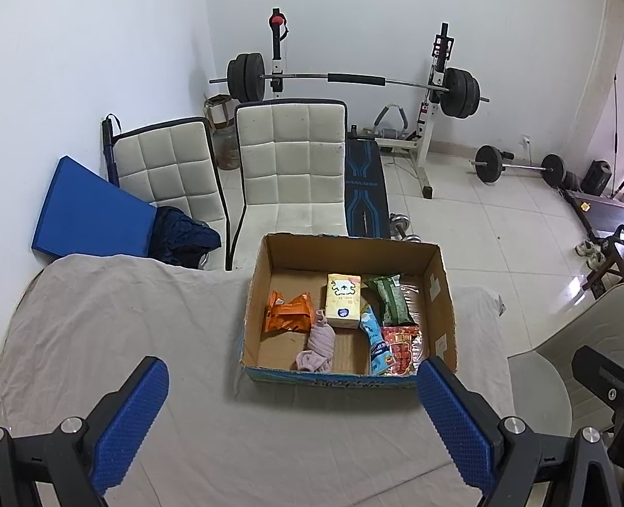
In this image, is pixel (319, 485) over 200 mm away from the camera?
Yes.
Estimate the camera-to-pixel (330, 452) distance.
423 mm from the camera.
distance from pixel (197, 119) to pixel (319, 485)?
Roughly 1040 mm in a straight line.
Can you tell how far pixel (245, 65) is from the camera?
1459 mm from the camera.
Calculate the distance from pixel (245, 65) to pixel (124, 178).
About 957 mm, straight-line.
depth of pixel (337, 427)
That's 450 mm.
